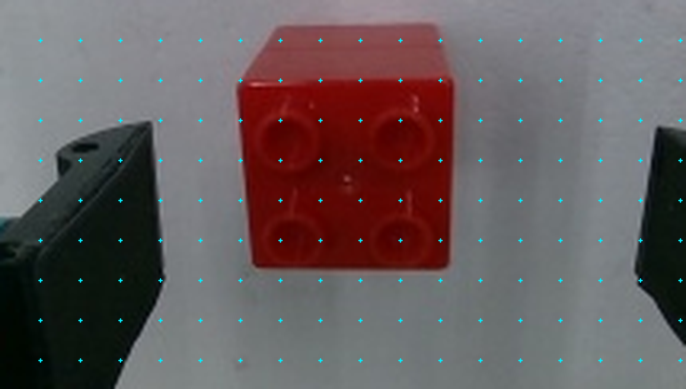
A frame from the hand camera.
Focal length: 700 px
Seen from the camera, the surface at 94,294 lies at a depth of 0.080 metres.
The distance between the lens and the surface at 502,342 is 0.164 metres.
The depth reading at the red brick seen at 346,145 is 0.102 metres.
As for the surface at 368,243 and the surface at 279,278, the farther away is the surface at 279,278.
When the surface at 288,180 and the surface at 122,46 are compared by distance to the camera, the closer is the surface at 288,180.
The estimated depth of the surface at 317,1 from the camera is 0.132 metres.
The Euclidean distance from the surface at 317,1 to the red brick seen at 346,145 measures 0.043 metres.
